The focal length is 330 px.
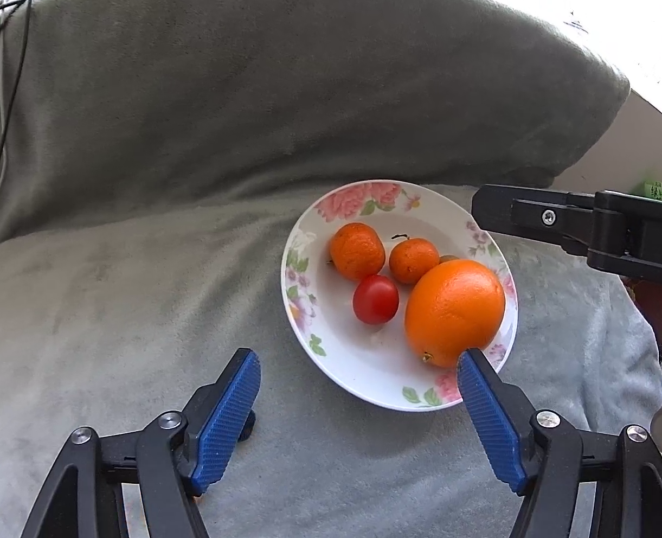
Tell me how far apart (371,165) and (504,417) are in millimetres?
264

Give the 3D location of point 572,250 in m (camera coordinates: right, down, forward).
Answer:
(0.077, -0.006, 0.087)

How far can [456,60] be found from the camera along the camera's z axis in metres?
0.21

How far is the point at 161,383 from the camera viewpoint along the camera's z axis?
18.9 cm

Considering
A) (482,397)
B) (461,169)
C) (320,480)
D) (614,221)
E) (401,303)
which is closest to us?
(614,221)

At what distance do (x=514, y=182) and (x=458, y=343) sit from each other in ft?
0.91

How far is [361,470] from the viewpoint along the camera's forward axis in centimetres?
18.4

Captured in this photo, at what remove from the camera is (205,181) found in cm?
27.4

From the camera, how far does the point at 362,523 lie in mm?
164

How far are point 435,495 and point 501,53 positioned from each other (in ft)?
1.10

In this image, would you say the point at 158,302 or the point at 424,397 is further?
the point at 158,302

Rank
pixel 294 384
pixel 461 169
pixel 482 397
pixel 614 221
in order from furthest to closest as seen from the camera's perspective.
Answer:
pixel 461 169
pixel 294 384
pixel 482 397
pixel 614 221

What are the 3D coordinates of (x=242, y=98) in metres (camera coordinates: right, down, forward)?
(-0.067, -0.122, 0.214)

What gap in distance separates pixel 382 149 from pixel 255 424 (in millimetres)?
245

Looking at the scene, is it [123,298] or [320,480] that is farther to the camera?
[123,298]

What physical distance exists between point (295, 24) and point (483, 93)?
0.17 metres

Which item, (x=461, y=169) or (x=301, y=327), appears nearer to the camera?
(x=301, y=327)

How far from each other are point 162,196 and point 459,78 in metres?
0.27

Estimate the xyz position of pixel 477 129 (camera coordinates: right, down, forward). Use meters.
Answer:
(0.139, -0.134, 0.278)

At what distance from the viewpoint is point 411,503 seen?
0.17 m

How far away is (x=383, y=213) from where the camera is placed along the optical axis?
265mm

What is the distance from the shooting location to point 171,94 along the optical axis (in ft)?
0.63

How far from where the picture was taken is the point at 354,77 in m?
0.22
